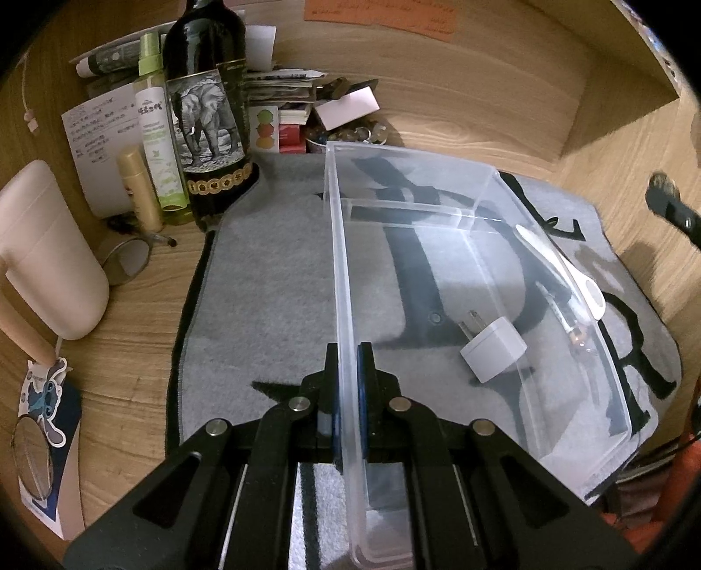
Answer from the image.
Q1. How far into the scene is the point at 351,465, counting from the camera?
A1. approx. 69 millimetres

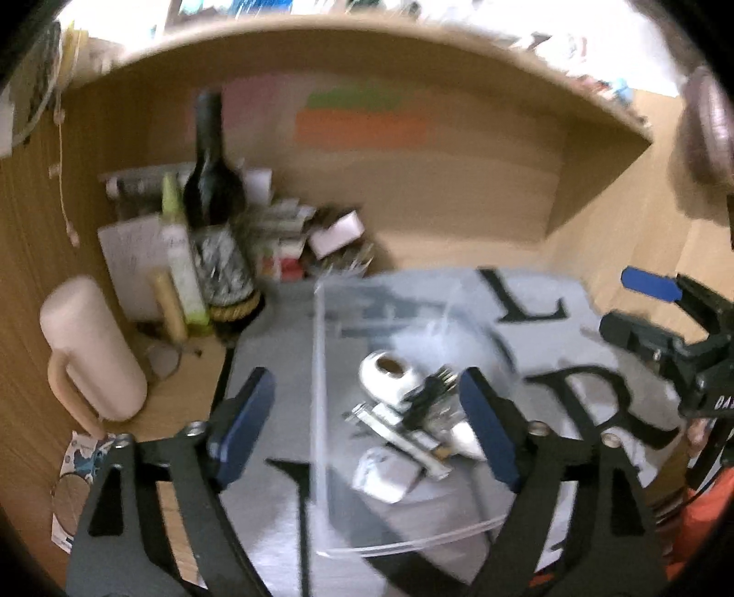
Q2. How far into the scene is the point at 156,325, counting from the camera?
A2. approx. 323 millimetres

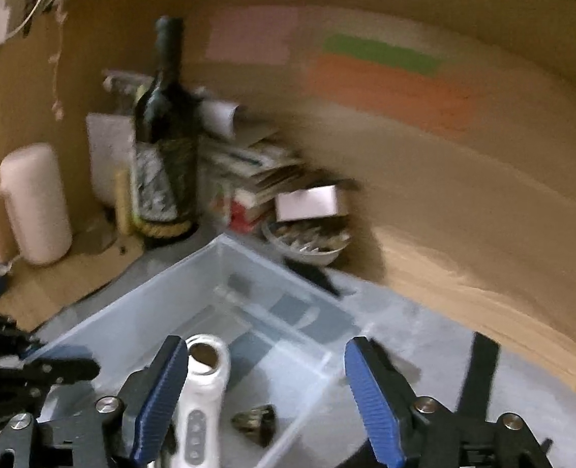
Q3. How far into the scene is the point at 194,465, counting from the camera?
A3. approx. 159 millimetres

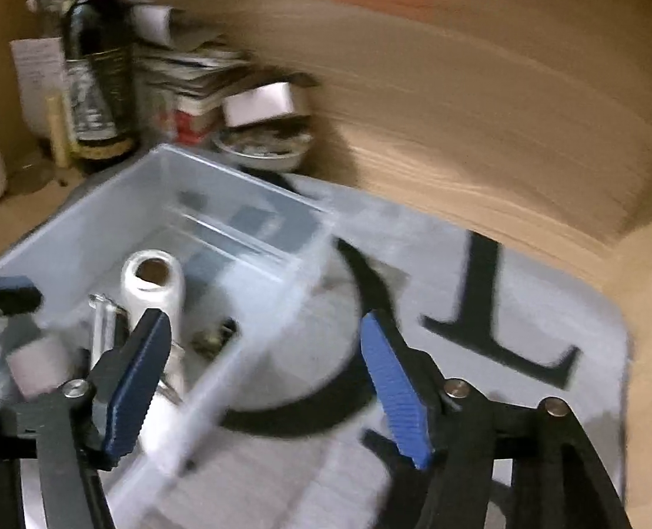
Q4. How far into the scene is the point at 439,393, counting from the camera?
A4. approx. 81 millimetres

